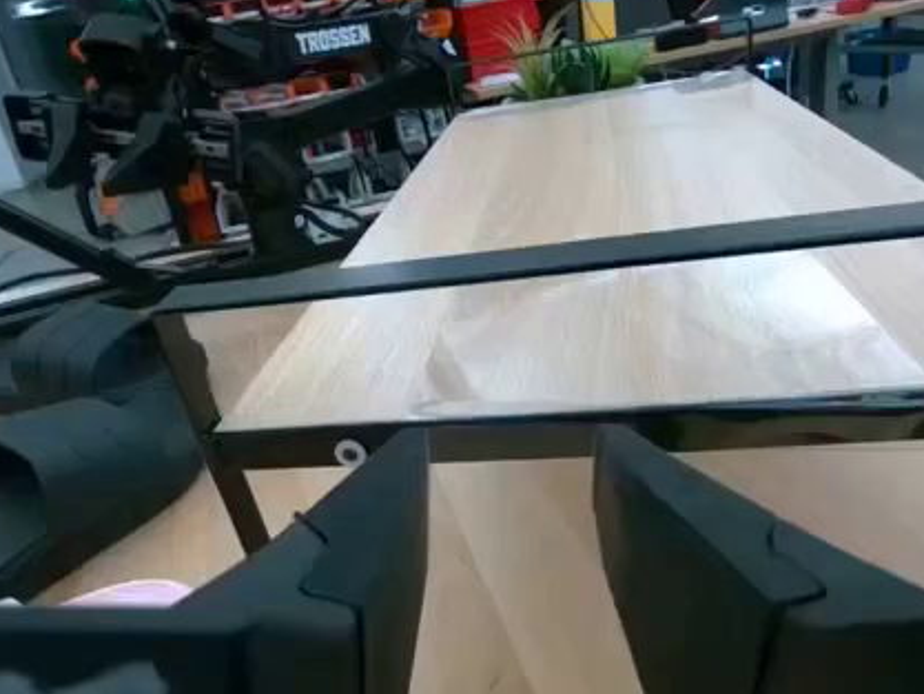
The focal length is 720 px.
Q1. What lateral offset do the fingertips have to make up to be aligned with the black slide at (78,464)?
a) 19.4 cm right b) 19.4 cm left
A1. b

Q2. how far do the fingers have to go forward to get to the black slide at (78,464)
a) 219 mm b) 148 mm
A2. a

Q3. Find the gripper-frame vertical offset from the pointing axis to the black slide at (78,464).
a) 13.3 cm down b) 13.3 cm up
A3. a

